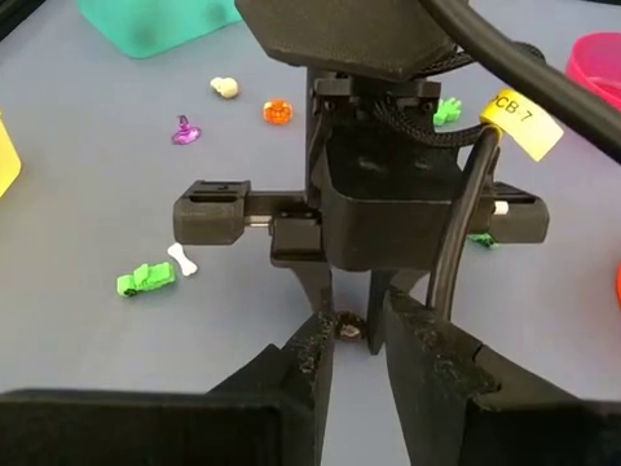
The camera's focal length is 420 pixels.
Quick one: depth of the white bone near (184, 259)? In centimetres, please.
27.4 cm
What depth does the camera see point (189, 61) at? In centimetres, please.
39.9 cm
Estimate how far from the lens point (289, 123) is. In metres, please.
0.358 m
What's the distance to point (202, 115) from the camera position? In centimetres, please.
35.7 cm
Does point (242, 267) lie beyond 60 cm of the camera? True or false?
false
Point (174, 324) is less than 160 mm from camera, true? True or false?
false
